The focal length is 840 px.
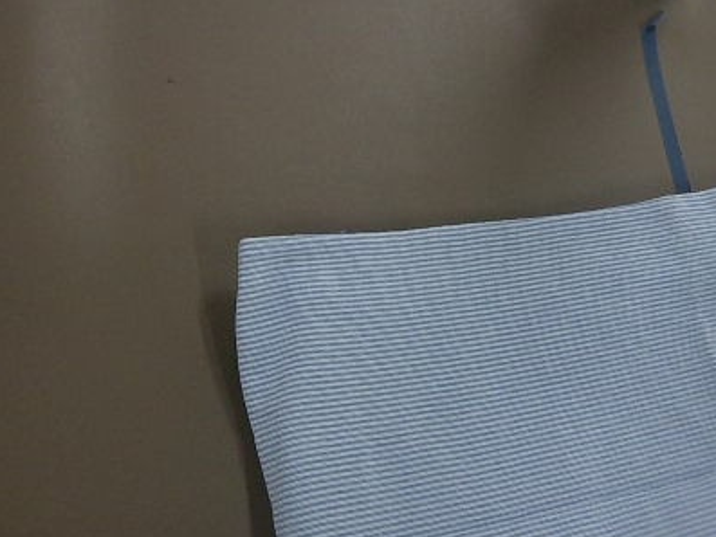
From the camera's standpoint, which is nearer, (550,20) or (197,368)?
(197,368)

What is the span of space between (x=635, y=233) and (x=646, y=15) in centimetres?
15.1

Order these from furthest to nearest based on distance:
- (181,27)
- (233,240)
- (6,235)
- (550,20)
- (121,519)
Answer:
1. (550,20)
2. (181,27)
3. (233,240)
4. (6,235)
5. (121,519)

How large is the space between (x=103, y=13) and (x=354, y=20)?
12.9 centimetres

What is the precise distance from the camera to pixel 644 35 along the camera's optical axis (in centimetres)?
50.1

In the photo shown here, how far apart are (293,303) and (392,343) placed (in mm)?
49

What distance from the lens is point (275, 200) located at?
0.39 metres

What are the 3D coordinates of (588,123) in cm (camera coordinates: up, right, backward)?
(8.0, 12.6, -46.5)

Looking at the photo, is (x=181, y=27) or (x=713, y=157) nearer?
(x=181, y=27)

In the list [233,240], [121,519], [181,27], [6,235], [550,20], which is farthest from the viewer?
[550,20]

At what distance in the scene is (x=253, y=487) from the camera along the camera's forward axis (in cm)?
34.1

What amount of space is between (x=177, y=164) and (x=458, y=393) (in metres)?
0.17

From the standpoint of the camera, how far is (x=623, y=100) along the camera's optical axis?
478 millimetres

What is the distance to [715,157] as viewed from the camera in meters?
0.48

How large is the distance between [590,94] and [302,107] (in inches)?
6.65

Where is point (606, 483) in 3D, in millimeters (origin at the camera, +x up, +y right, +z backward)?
(-97, 112, -387)

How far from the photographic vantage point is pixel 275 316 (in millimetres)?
367

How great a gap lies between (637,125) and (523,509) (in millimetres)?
228

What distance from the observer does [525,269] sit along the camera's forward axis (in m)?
0.42

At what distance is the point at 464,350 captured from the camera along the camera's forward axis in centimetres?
39.1

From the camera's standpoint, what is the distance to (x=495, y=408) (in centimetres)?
38.4

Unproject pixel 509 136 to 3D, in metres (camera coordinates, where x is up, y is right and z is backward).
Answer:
(0.070, 0.080, -0.445)

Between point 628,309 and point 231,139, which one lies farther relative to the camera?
point 628,309
